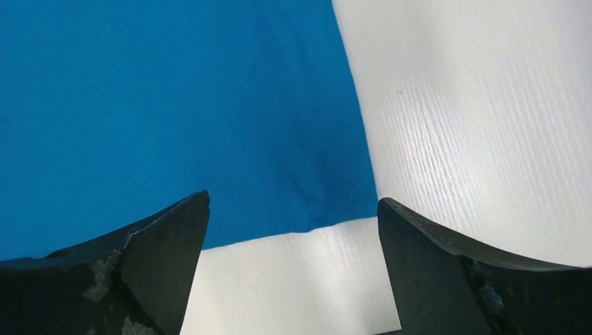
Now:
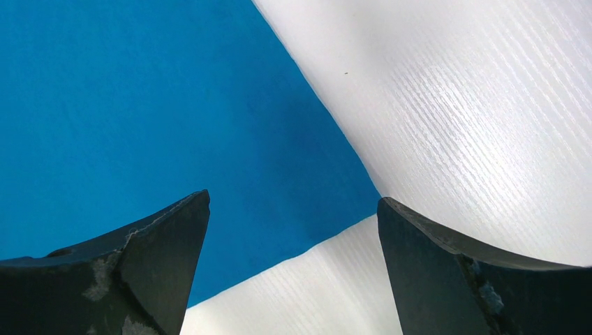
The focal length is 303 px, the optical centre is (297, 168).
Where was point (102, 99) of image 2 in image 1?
[173, 46]
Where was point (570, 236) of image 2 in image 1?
hidden
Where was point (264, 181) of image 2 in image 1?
[303, 158]
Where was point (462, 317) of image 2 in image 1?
on the gripper
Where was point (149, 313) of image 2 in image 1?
on the gripper
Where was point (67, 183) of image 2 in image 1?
[114, 112]
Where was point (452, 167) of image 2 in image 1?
[458, 187]
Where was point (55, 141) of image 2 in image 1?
[114, 70]
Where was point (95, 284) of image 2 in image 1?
on the gripper
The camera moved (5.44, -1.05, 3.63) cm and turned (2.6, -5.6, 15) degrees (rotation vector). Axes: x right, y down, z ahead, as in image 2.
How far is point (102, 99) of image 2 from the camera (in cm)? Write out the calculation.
Match in image 1: (173, 46)
Lens distortion: small
Without the rotation = (173, 46) rotated by (-2.6, 5.6, -15) degrees = (184, 96)
Parallax in x = 184 - 102 = 82 px
Pixels from centre = 184 - 297 = -113 px
Depth = (focal length * move right - pixels from centre * move ahead) / parallax = (303 * 5.44 - (-113) * 3.63) / 82 = (1648.32 - (-410.19)) / 82 = 2058.51 / 82 = 25.1 cm
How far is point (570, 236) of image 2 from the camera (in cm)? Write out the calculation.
Match in image 1: hidden, so can't triangulate
Depth by eye ~ 18.3 cm
